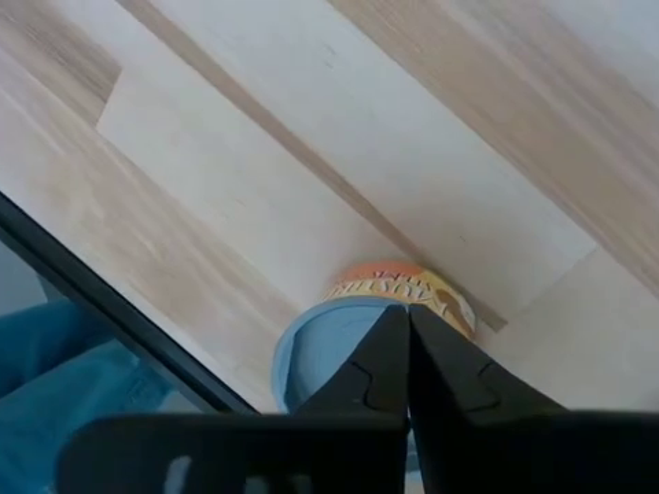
Tell me which of the spot at column 658, row 421 and the spot at column 553, row 298 is more distant from the lens.

the spot at column 553, row 298

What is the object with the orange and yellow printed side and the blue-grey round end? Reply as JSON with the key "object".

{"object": "small round can or tub"}

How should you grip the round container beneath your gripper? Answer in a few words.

Gently, around its sides

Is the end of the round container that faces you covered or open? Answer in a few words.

Covered

